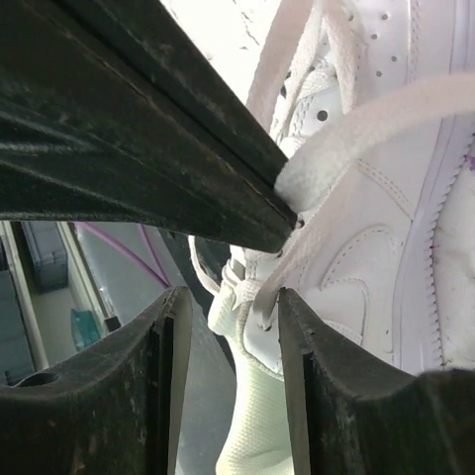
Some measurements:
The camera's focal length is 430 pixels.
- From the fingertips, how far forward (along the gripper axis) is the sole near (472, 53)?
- 0.072 meters
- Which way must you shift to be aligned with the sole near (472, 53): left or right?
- Right
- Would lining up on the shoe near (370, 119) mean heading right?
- Yes
